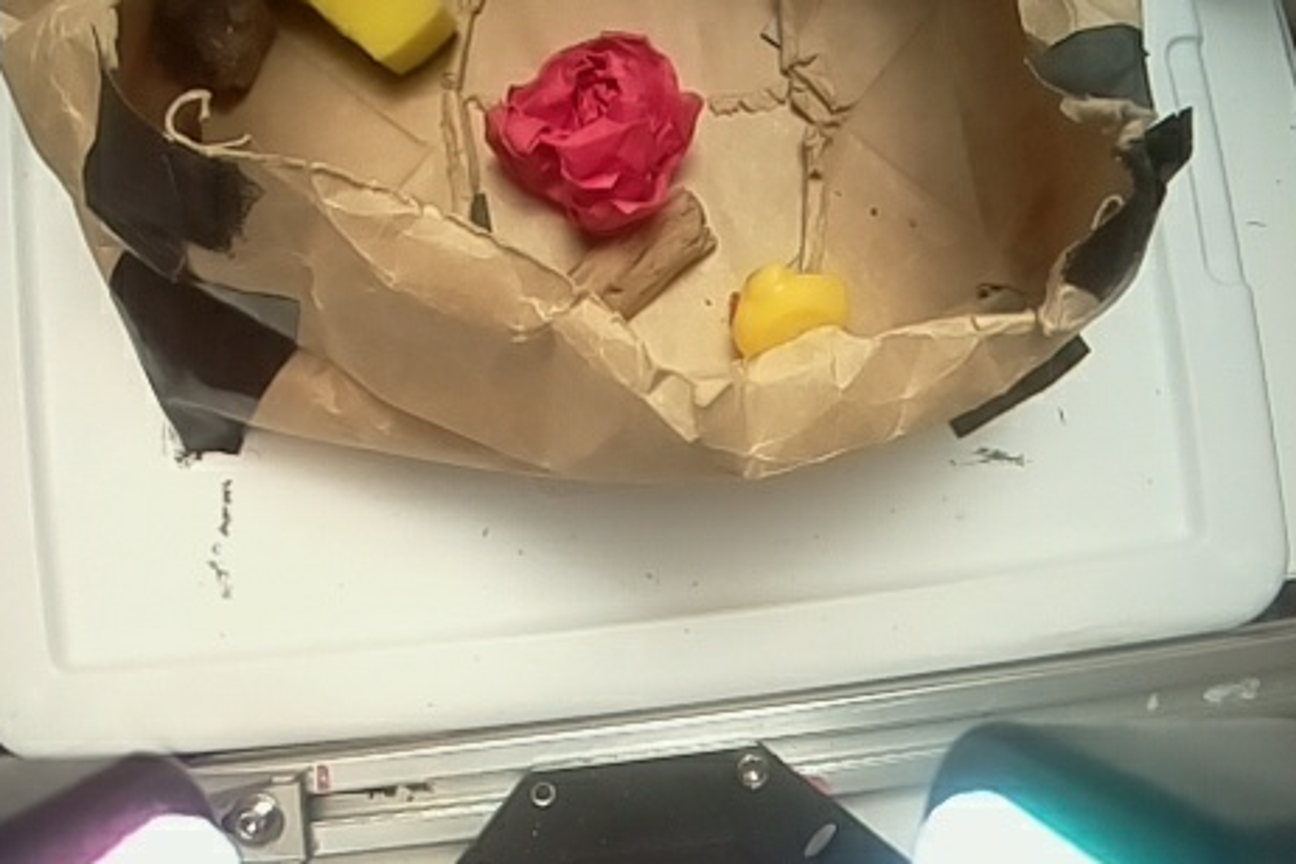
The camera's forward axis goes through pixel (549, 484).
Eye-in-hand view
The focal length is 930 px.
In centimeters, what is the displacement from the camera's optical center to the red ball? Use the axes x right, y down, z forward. (1.3, -9.6, 24.7)
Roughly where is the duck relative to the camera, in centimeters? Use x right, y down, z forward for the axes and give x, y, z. (6.7, -5.1, 26.3)
